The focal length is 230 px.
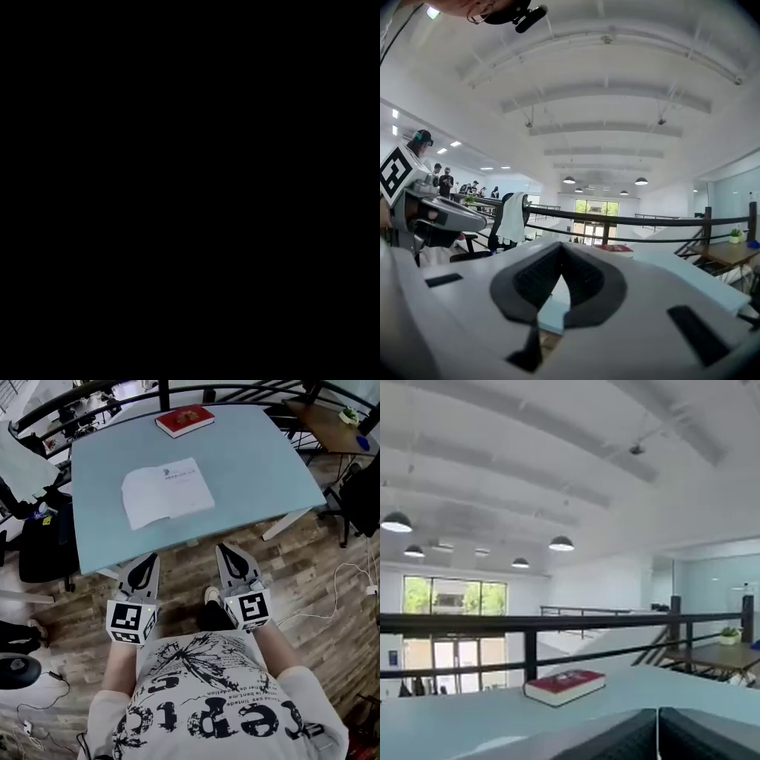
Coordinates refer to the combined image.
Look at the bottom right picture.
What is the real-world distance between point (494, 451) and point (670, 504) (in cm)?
345.1

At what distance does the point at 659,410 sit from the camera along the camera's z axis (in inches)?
105.52

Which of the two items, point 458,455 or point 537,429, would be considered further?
point 458,455

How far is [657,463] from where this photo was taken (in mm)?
4108

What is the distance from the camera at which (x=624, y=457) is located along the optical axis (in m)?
4.147

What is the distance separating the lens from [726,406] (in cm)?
231.9

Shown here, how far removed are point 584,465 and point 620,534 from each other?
1.788m

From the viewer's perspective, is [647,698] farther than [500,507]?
No

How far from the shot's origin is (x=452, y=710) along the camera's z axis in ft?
2.235

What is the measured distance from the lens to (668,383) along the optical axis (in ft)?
7.706

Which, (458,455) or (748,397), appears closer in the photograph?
(748,397)

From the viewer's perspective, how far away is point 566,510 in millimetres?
6287

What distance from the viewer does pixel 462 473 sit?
4819mm

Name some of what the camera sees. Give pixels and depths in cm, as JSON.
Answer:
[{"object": "red book", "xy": [568, 684], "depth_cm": 81.1}]

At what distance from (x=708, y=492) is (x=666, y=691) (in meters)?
3.987

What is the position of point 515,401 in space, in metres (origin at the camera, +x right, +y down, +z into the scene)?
(-0.922, -2.383, 3.207)

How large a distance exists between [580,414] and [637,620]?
324.5 centimetres

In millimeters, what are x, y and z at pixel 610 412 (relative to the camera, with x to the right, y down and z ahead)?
(439, -2309, 3159)
